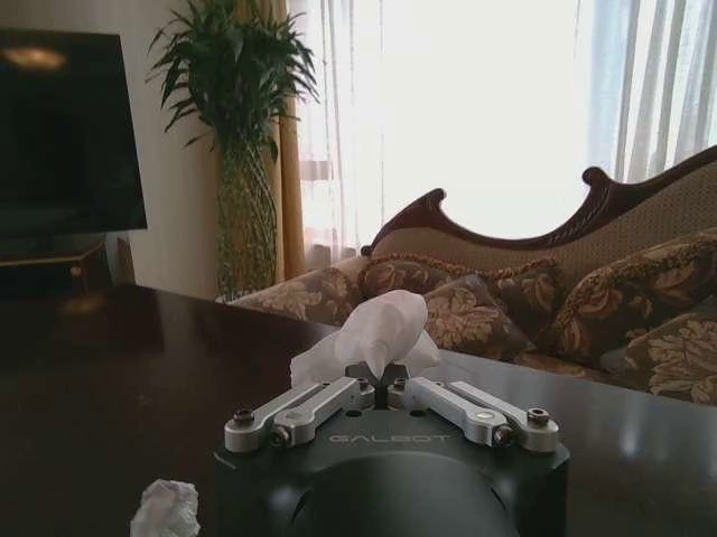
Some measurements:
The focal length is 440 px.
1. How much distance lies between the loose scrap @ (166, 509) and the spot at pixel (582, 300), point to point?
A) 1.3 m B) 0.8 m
A)
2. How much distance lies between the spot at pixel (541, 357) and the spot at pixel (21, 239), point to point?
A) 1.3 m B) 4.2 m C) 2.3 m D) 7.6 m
C)
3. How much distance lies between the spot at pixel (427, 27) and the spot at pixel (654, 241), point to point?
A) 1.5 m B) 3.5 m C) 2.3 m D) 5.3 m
A)
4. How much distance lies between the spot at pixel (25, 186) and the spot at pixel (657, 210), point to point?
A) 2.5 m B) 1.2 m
A)
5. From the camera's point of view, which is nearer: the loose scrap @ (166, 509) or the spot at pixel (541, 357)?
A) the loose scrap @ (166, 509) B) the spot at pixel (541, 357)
A)
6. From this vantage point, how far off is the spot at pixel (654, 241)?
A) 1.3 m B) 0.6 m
A)
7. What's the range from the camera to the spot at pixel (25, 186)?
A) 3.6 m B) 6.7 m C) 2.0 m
C)
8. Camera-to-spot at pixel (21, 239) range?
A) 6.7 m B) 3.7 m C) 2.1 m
C)
